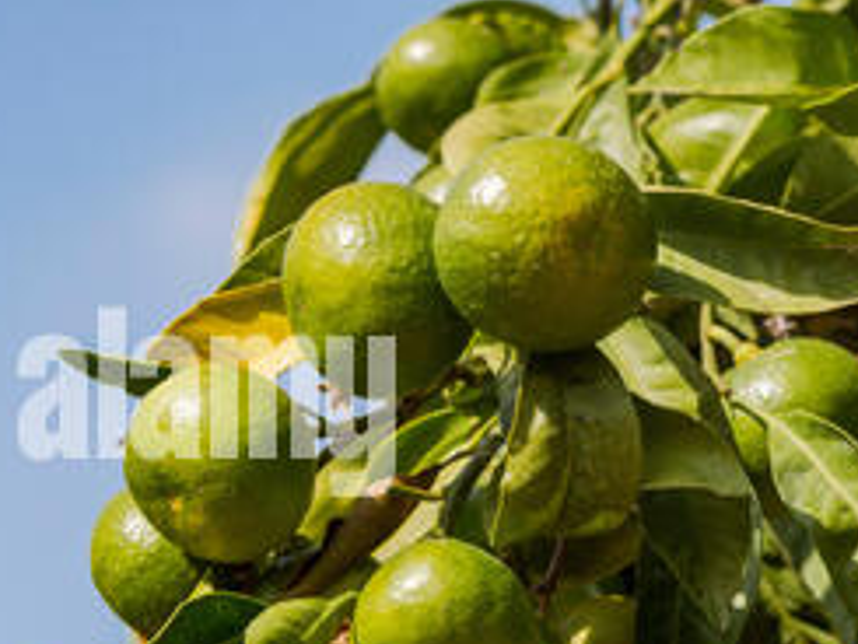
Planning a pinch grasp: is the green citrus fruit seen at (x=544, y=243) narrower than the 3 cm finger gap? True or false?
false
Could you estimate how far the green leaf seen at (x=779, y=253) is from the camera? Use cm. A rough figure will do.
approximately 77 cm
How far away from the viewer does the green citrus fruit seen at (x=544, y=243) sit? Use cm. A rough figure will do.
approximately 72 cm
